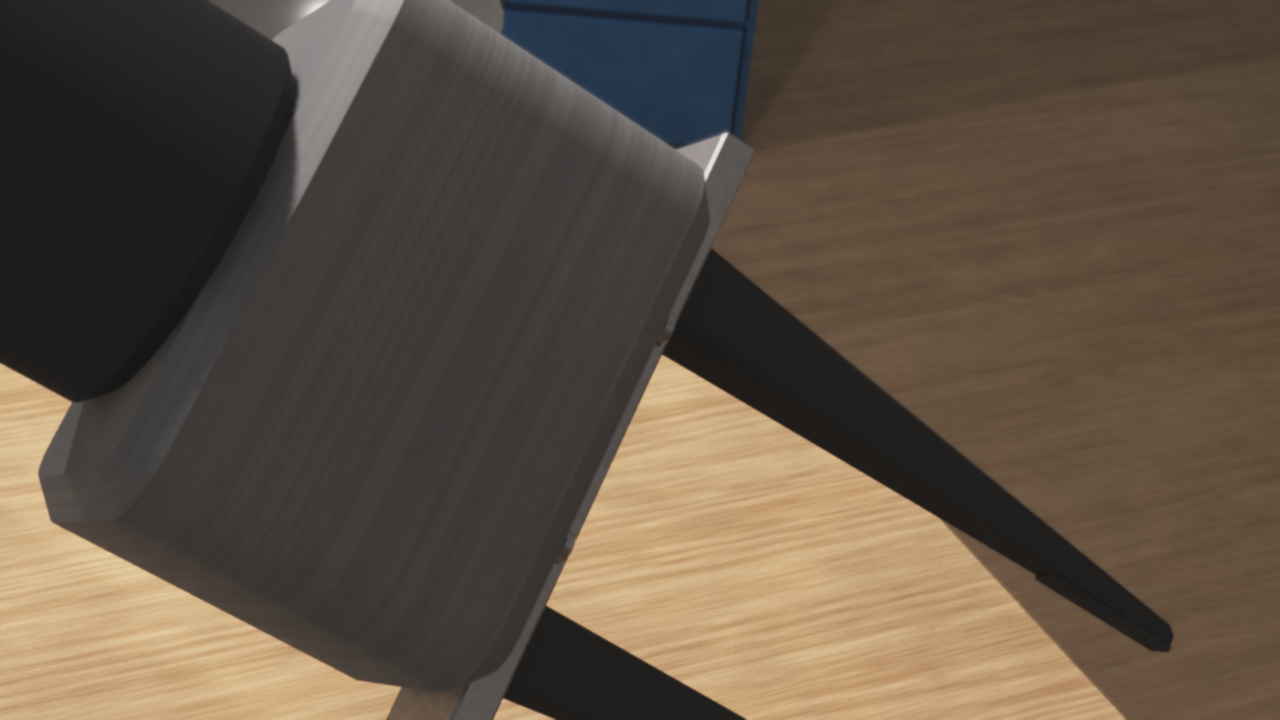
From the lens, the spot at (479,7) is about 838 mm away.
Seen from the camera, the spot at (1064,65) lies at a depth of 3156 mm.
The spot at (303,297) has a depth from the camera of 287 mm.
The z-distance from the camera to the spot at (318,577) is 287 mm.
